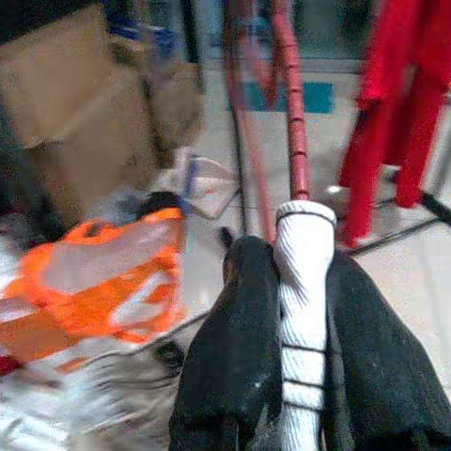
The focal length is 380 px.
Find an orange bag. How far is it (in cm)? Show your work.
Pixel: (86, 296)
Edge pixels: (22, 280), (179, 275)
Apparent size = √((179 - 22)² + (280 - 275)²) = 157 px
Physical size ≈ 27.7 cm
Distance = focal length · physical size / apparent size = 380 · 27.7 / 157 = 67.0 cm
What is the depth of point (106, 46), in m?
1.062
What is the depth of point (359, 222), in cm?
96.9
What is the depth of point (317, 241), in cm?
7.7
